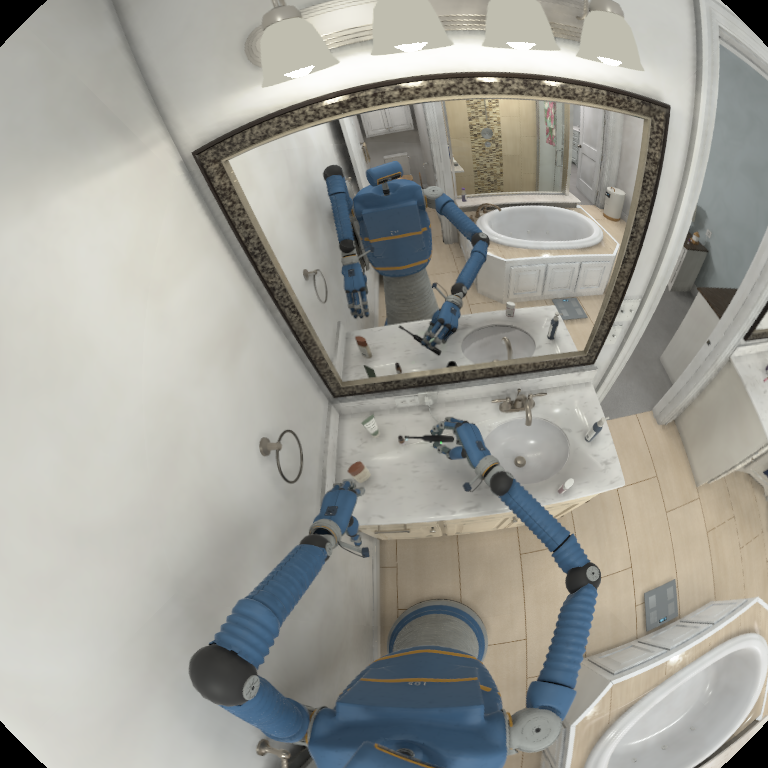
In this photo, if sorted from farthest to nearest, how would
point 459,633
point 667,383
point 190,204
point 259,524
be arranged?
1. point 667,383
2. point 459,633
3. point 259,524
4. point 190,204

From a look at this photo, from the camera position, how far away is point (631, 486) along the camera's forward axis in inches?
64.22

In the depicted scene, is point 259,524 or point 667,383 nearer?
point 259,524

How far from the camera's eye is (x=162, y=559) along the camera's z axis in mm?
386

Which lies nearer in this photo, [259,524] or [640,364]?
[259,524]

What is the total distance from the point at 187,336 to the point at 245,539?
49.9 centimetres

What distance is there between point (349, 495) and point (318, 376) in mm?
541

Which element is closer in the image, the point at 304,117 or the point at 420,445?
the point at 304,117

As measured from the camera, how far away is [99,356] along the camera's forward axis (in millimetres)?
338

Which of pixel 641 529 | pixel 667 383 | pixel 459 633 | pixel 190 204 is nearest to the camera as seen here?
pixel 190 204

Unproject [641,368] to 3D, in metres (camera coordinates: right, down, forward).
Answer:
(2.325, -0.140, 2.097)

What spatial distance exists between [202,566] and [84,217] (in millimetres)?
688

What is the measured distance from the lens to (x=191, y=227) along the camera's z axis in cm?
56.2

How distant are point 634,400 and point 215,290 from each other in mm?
2848

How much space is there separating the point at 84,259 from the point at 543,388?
1.59 m

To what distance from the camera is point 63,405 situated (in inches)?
10.41

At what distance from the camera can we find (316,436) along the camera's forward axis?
120.2 centimetres

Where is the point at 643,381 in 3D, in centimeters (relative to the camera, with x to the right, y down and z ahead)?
(227.6, -2.2, 202.8)

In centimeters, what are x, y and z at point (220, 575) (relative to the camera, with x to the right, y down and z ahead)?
(-35.9, 42.1, 51.8)

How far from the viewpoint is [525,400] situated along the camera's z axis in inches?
44.25

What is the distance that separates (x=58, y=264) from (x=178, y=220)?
33.1 centimetres

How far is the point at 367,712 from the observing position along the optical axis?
419 mm

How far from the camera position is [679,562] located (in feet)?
3.89
